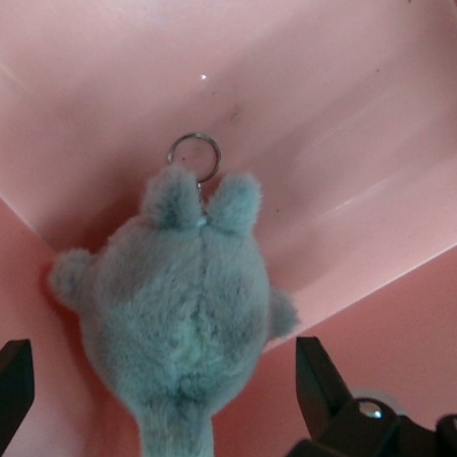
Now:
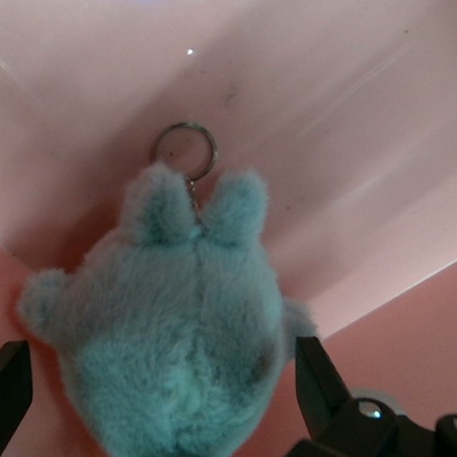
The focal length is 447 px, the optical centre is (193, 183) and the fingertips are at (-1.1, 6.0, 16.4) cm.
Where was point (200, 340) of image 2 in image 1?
[202, 303]
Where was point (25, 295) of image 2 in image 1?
[56, 268]
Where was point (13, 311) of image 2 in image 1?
[44, 282]
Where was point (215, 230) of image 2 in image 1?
[218, 220]
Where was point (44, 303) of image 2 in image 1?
[72, 275]
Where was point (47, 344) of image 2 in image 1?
[72, 310]
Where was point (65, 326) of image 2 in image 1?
[90, 293]
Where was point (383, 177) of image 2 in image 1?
[358, 191]
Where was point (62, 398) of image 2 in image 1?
[83, 358]
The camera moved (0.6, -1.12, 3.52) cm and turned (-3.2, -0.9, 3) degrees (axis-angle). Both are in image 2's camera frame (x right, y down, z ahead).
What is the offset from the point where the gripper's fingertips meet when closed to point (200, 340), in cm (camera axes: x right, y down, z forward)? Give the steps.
Same point in image 1: (202, 303)
Lens distortion: small
Corrected for the turn = (202, 303) rotated by (3.2, 0.9, -3) degrees = (214, 276)
Disparity in y = 276 - 340 = -64 px
Pixels from centre = 276 - 183 = 93 px
Depth = (focal length × move down - pixels from centre × move ahead) / disparity = (447 × (-1.12) - 93 × 3.52) / (-64) = (-500.64 - 327.36) / (-64) = -828 / (-64) = 12.9 cm
Right of the camera = (x - centre x) × depth / focal length = (200 - 193) × 12.9 / 447 = 0.2 cm
Down from the camera = (y - centre y) × depth / focal length = (340 - 183) × 12.9 / 447 = 4.5 cm
From the fingertips = (right, down, depth) - fingertips = (0.2, 4.5, 12.9) - (-1.1, 6.0, 16.4) = (1.3, -1.5, -3.5) cm
Between the fingers? maybe
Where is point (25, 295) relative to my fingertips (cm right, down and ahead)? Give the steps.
Same point in image 1: (56, 268)
Lens distortion: small
Corrected for the turn = (56, 268) rotated by (3.2, 0.9, -3) degrees = (69, 249)
Disparity in y = 249 - 295 = -46 px
Pixels from centre = 249 - 183 = 66 px
Depth = (focal length × move down - pixels from centre × move ahead) / disparity = (447 × (-1.12) - 66 × 3.52) / (-46) = (-500.64 - 232.32) / (-46) = -732.96 / (-46) = 15.9 cm
Right of the camera = (x - centre x) × depth / focal length = (25 - 193) × 15.9 / 447 = -6.0 cm
Down from the camera = (y - centre y) × depth / focal length = (295 - 183) × 15.9 / 447 = 4.0 cm
From the fingertips = (right, down, depth) - fingertips = (-6.0, 4.0, 15.9) - (-1.1, 6.0, 16.4) = (-4.9, -2.0, -0.5) cm
Between the fingers? no
